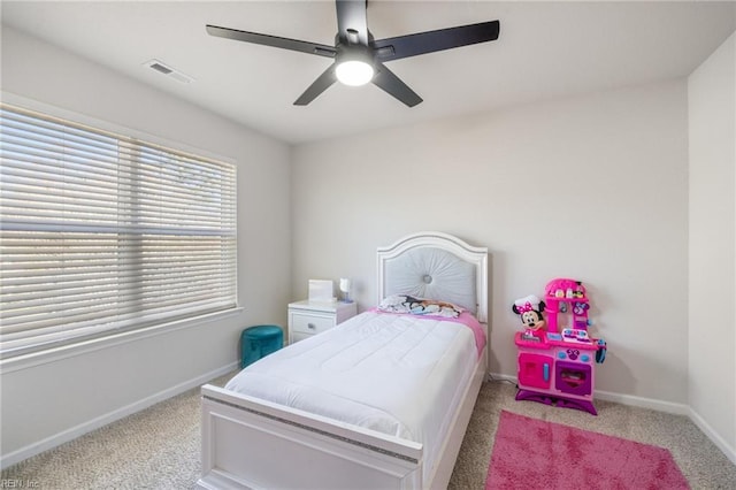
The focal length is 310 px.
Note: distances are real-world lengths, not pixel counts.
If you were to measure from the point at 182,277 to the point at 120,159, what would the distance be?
1.04 metres

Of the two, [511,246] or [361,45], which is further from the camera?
[511,246]

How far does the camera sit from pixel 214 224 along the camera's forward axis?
3025 mm

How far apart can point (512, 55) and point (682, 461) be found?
2645 mm

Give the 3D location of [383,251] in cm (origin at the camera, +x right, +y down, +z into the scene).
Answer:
(16, 7, 330)

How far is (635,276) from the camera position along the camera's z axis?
2449 mm

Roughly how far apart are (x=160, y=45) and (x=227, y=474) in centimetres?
246

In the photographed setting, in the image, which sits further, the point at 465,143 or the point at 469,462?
the point at 465,143

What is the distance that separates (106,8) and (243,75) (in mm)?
795

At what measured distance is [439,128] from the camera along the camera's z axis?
3.14 metres

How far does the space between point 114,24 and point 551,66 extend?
2740 mm

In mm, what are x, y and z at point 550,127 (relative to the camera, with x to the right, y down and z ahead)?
(1577, -1020, 2713)

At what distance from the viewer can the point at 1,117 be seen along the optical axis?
5.84ft

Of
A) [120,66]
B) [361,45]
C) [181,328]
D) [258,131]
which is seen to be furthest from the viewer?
[258,131]

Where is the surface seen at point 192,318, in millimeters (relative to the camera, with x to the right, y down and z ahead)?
(-1559, 649, 2787)

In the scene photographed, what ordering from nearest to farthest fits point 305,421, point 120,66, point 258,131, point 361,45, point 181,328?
point 305,421 → point 361,45 → point 120,66 → point 181,328 → point 258,131

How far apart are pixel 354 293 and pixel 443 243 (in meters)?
1.20

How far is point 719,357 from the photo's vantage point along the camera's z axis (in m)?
1.97

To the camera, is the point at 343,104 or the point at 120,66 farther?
the point at 343,104

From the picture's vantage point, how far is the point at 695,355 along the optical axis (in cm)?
223

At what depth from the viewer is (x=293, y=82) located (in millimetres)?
2396

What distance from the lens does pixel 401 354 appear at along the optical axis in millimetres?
1825

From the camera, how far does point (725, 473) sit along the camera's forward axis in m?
1.73
